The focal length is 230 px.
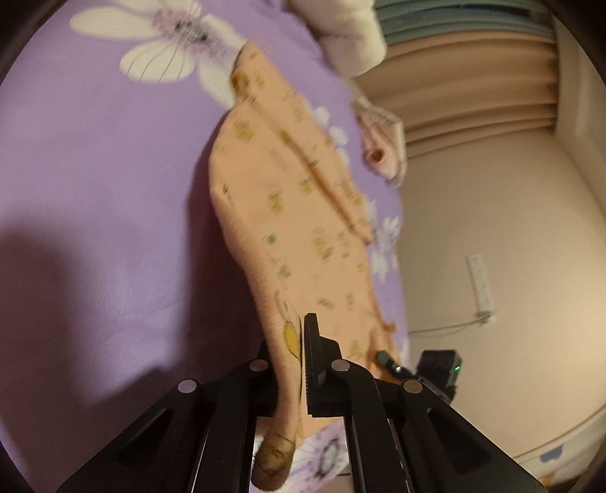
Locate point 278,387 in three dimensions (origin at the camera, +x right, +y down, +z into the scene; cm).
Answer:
(-0.8, 4.4, 7.2)

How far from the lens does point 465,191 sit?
1.208 m

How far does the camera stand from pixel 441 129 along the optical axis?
1.221 metres

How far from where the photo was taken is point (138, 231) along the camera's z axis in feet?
0.341

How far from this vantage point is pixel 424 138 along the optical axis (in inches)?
52.25

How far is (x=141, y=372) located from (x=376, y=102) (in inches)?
61.96

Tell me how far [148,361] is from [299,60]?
1.818 ft

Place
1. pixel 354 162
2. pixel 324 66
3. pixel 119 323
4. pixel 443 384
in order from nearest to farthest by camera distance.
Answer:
1. pixel 119 323
2. pixel 443 384
3. pixel 324 66
4. pixel 354 162

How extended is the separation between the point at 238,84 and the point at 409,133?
154.1cm

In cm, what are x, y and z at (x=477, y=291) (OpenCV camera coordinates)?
(96.7, 17.1, 102.4)

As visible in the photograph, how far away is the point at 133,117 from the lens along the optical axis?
0.332 ft

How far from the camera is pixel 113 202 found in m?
0.091

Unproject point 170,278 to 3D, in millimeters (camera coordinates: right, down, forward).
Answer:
(-75, 10, 117)

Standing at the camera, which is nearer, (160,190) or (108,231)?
(108,231)

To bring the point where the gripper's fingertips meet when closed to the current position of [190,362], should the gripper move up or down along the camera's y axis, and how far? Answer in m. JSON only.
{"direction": "down", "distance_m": 0.024}

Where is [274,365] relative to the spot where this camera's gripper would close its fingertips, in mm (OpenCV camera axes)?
(-10, 3, -53)

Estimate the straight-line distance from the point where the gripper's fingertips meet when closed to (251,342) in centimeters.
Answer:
5.2

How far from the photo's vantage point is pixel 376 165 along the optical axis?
608 mm

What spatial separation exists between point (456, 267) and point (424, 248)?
232 mm

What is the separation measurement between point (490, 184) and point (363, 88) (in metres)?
1.019

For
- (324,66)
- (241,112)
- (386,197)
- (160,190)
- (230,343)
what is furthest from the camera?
(386,197)

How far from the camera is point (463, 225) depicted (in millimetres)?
1168

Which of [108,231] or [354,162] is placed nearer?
[108,231]

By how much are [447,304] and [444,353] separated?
0.963 meters

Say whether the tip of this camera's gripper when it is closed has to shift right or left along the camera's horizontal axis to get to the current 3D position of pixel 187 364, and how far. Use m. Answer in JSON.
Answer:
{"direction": "left", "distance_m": 0.064}

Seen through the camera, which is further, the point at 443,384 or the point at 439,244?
the point at 439,244

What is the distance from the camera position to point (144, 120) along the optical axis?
109 millimetres
